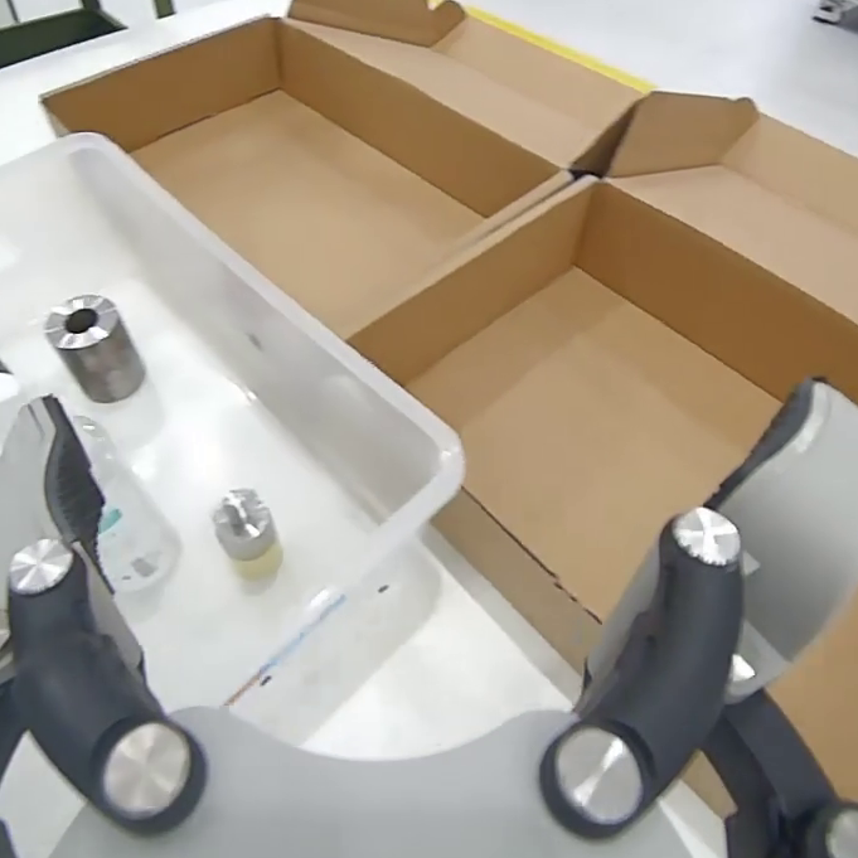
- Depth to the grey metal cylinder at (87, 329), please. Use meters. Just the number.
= 0.330
